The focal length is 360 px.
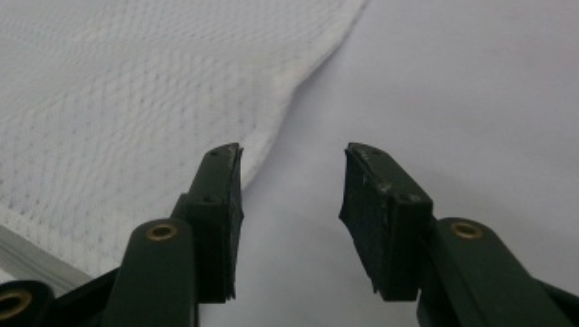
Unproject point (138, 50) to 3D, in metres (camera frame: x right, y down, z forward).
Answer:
(-0.088, -0.066, 0.206)

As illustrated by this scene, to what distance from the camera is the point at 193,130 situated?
0.171 meters

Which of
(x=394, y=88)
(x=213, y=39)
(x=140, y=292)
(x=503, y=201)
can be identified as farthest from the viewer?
(x=213, y=39)

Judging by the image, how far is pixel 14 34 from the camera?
0.819ft

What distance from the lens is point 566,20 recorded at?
169mm

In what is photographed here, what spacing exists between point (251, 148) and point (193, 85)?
0.174ft

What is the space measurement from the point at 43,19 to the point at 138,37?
0.318 ft

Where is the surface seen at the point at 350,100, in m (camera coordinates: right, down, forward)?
(0.027, -0.028, 0.164)

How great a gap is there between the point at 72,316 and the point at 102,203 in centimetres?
10.7

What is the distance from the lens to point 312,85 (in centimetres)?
17.2

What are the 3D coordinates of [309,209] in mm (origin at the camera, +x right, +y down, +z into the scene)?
(8, 18, 140)

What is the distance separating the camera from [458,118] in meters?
0.150

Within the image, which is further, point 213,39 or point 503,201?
point 213,39

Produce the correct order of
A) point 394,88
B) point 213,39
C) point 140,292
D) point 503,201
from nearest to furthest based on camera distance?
point 140,292 < point 503,201 < point 394,88 < point 213,39

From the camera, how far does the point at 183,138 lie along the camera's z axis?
170 millimetres

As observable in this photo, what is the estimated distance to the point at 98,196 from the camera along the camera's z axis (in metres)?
0.159

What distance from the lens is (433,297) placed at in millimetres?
69

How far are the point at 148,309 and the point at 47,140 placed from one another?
170 millimetres

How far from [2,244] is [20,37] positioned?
0.546ft

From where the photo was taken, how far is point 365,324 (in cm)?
11.6

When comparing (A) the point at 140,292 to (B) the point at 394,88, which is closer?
(A) the point at 140,292

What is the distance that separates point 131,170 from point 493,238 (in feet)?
0.484
